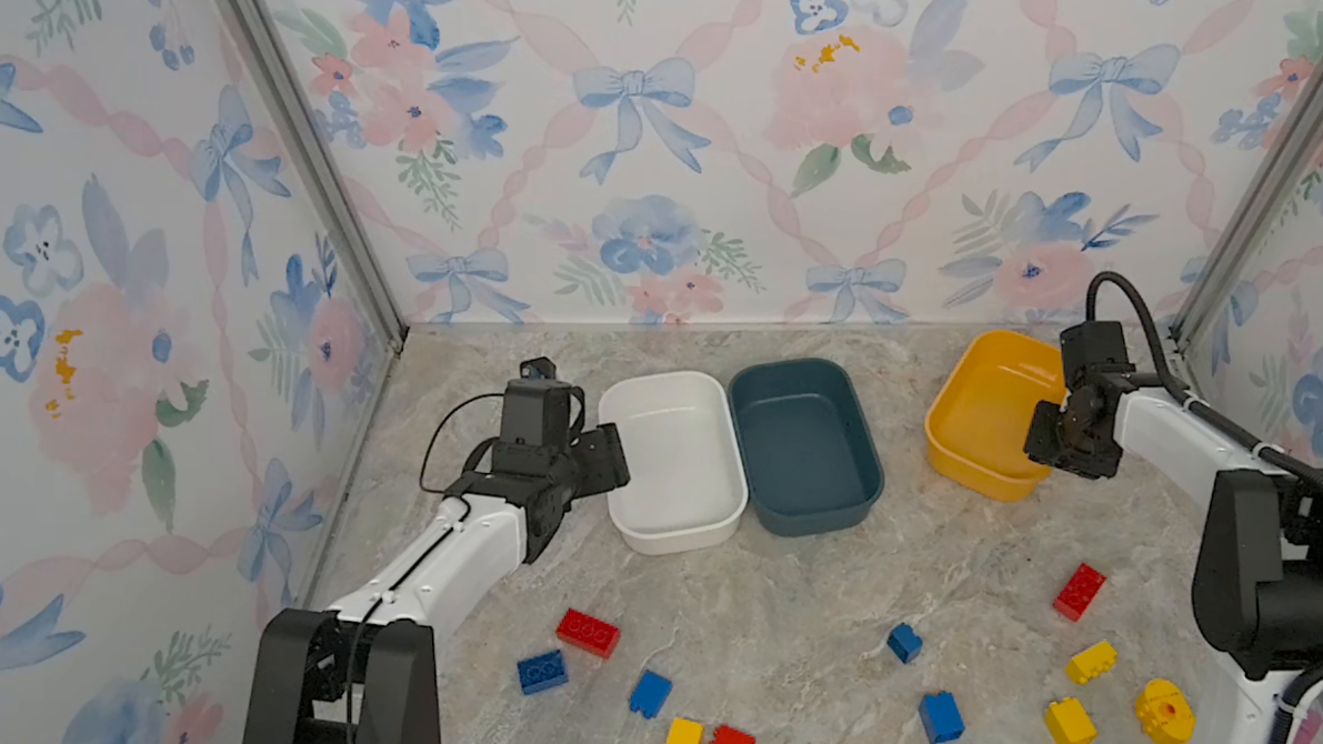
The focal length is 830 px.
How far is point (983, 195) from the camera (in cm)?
110.2
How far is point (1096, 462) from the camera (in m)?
0.931
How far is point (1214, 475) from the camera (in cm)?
58.0
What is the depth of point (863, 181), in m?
1.076
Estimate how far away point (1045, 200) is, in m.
1.109
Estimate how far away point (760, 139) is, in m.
1.033
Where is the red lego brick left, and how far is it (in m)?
(587, 631), 0.911 m
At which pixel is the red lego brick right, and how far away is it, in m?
(1078, 595), 0.943 m
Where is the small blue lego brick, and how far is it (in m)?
(905, 644), 0.896 m
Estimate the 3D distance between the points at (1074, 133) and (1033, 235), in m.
0.155
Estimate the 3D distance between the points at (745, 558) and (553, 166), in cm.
55.3
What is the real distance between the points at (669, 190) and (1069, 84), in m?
0.502
